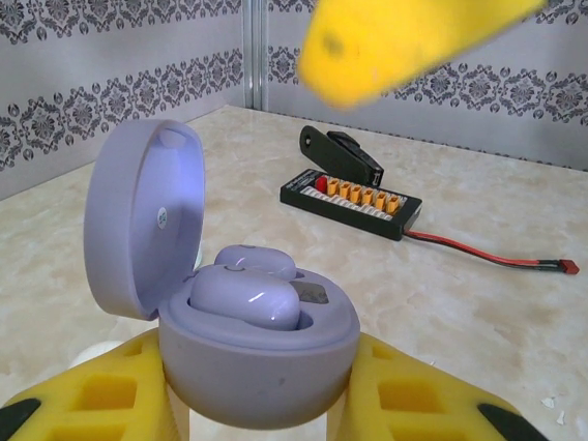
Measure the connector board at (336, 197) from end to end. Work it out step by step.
True size ≈ 14.4 cm
Edges: (288, 183), (413, 221)
Size in the image = √((413 − 288)² + (221 − 183)²) = 131 px
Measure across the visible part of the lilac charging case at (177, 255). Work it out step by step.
True size ≈ 5.7 cm
Edges: (94, 166), (324, 412)
Size in the image = √((324 − 94)² + (412 − 166)²) = 337 px
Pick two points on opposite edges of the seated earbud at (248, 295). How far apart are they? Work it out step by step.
True size ≈ 2.1 cm
Edges: (193, 280), (299, 309)
Size in the image = √((299 − 193)² + (309 − 280)²) = 110 px
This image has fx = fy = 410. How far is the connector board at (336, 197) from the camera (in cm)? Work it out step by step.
Distance from the camera = focal length × true size / size in the image = 410 × 14.4 / 131 = 45.1 cm
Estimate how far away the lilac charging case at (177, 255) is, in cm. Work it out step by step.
Distance from the camera = focal length × true size / size in the image = 410 × 5.7 / 337 = 6.9 cm
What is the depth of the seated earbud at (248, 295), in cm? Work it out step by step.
Distance from the camera = focal length × true size / size in the image = 410 × 2.1 / 110 = 7.8 cm
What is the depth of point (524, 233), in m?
0.412
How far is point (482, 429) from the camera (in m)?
0.056
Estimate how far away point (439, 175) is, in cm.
53.1
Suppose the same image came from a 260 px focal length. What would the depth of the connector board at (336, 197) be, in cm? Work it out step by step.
Distance from the camera = focal length × true size / size in the image = 260 × 14.4 / 131 = 28.6 cm
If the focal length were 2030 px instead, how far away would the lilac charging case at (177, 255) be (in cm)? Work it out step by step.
Distance from the camera = focal length × true size / size in the image = 2030 × 5.7 / 337 = 34.3 cm
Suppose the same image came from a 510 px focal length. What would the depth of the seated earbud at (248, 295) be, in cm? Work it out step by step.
Distance from the camera = focal length × true size / size in the image = 510 × 2.1 / 110 = 9.7 cm
